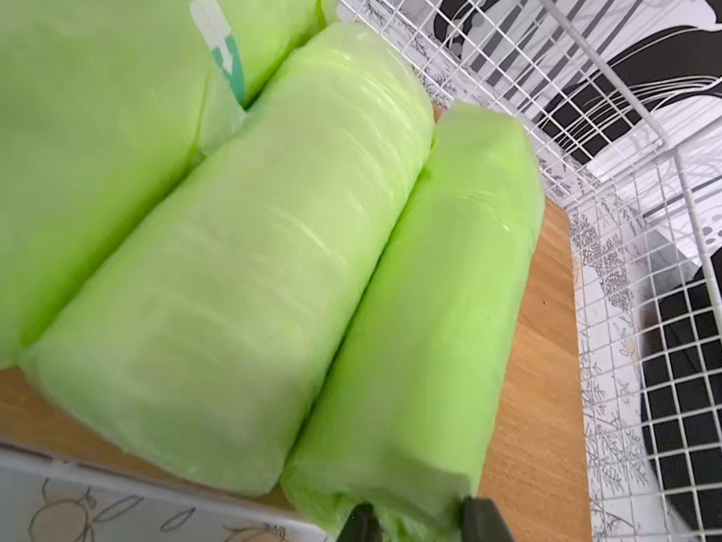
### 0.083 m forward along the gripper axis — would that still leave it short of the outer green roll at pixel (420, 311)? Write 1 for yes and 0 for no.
0

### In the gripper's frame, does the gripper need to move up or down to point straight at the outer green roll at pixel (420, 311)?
up

